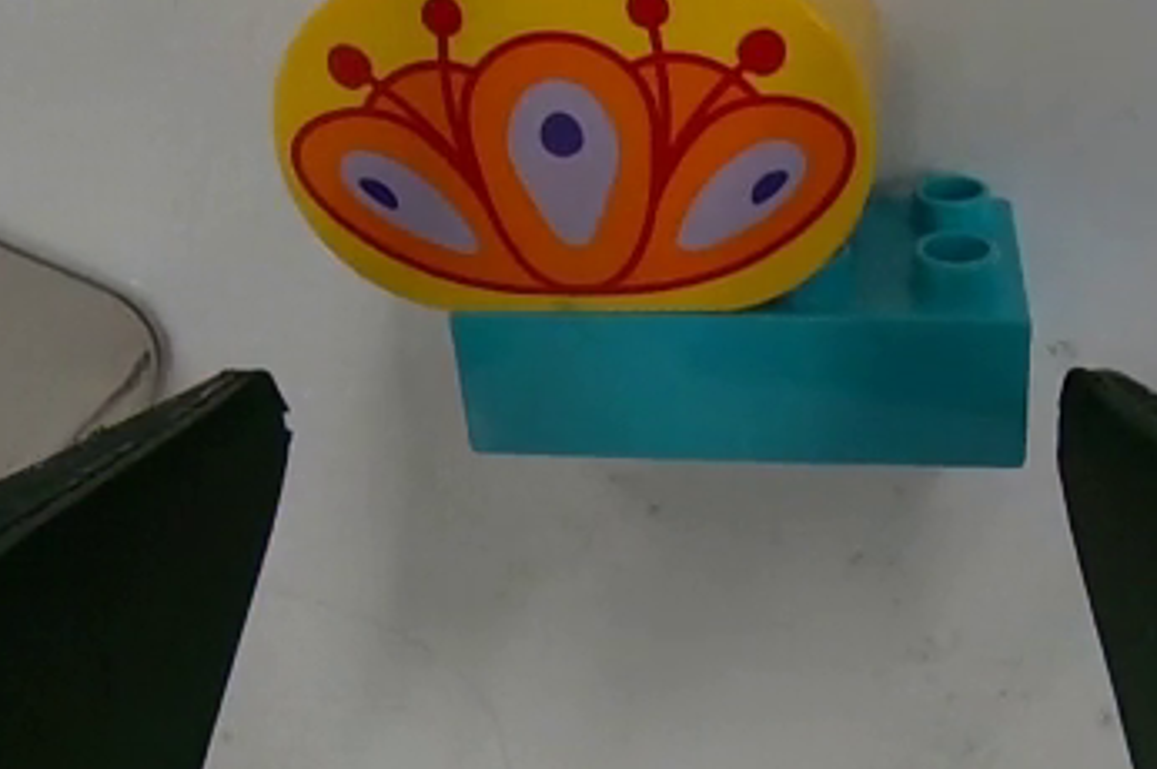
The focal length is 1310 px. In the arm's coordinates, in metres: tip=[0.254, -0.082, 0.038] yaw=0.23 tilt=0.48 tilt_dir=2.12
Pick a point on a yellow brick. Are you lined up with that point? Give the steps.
Yellow brick: pixel (580, 138)
Going straight down, the gripper lands at: (660, 398)
Offset right in the picture ≈ -0.006 m
Offset up in the picture ≈ 0.032 m
Picture right, in the arm's axes = (cos(yaw), sin(yaw)) = (cos(0.23), sin(0.23)) = (0.974, 0.228)
Picture up, in the arm's axes = (-sin(yaw), cos(yaw)) = (-0.228, 0.974)
Move = offset right * picture right + offset up * picture up = -0.006 * (0.974, 0.228) + 0.032 * (-0.228, 0.974) = (-0.013, 0.030) m
New position = tip + move = (0.254, -0.082) + (-0.013, 0.030) = (0.241, -0.052) m
Length of the move = sqrt((-0.013)^2 + 0.030^2) = 0.033 m
Lined up (within 0.02 m)? 0.033 >= 0.02, so no
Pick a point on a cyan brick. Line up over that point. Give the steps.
Cyan brick: pixel (754, 369)
Going straight down, the gripper lands at: (660, 398)
Offset right in the picture ≈ 0.012 m
Offset up in the picture ≈ 0.006 m
Picture right, in the arm's axes = (cos(yaw), sin(yaw)) = (cos(0.23), sin(0.23)) = (0.974, 0.228)
Picture up, in the arm's axes = (-sin(yaw), cos(yaw)) = (-0.228, 0.974)
Move = offset right * picture right + offset up * picture up = 0.012 * (0.974, 0.228) + 0.006 * (-0.228, 0.974) = (0.010, 0.009) m
New position = tip + move = (0.254, -0.082) + (0.010, 0.009) = (0.264, -0.073) m
Length of the move = sqrt(0.010^2 + 0.009^2) = 0.013 m
Lined up before the move (within 0.02 m)? 0.013 < 0.02, so yes
